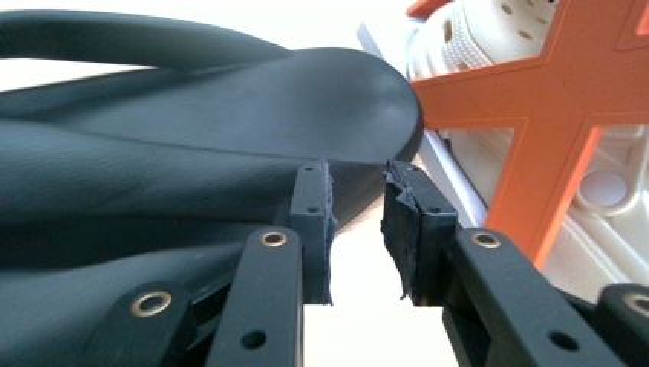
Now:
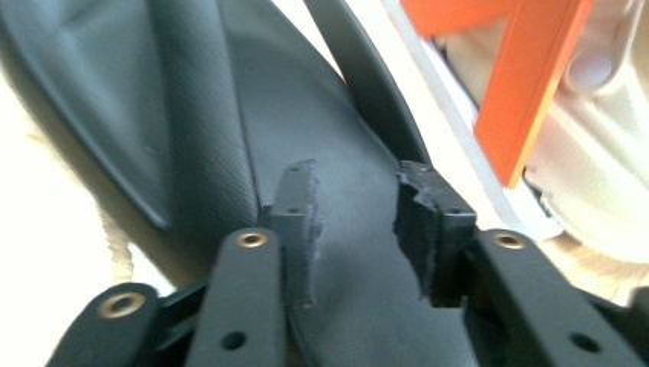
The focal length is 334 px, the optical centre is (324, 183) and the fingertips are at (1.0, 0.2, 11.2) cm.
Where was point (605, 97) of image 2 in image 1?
[620, 216]
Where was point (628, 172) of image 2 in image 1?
out of view
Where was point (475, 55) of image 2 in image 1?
[481, 153]
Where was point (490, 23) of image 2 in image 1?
[497, 128]
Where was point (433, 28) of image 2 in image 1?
[437, 119]
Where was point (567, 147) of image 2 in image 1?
[576, 256]
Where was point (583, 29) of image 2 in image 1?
[597, 147]
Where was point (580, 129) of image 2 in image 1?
[593, 243]
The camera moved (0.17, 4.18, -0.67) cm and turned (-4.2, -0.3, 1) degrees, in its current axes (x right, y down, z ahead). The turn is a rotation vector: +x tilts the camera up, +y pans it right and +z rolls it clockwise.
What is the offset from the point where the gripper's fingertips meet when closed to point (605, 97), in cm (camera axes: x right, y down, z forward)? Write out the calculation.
Same point in image 1: (620, 216)
Lens distortion: small
Corrected for the turn = (620, 216) rotated by (4.2, 0.3, -1) degrees = (622, 186)
Parallax in y = 186 - 97 = 89 px
Pixels from centre = 186 - 183 = 3 px
Depth = (focal length · move down - pixels from centre · move ahead) / parallax = (334 · 4.18 - 3 · (-0.67)) / 89 = (1396.12 - (-2.01)) / 89 = 1398.13 / 89 = 15.7 cm
Right of the camera ≈ 13.4 cm
Down from the camera ≈ -4.1 cm
From the fingertips = (right, down, depth) - fingertips = (13.4, -4.1, 15.7) - (1.0, 0.2, 11.2) = (12.4, -4.3, 4.5) cm
Between the fingers? no
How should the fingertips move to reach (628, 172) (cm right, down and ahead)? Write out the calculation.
Same point in image 1: out of view, so can't triangulate
Estimated depth ≈ 14.8 cm
Right of the camera = (x - centre x) · depth / focal length = (628 - 324) · 14.8 / 334 = 13.5 cm
Down from the camera = (y - centre y) · depth / focal length = (172 - 183) · 14.8 / 334 = -0.5 cm
From the fingertips = (right, down, depth) - fingertips = (13.5, -0.5, 14.8) - (1.0, 0.2, 11.2) = (12.5, -0.7, 3.6) cm
Between the fingers? no
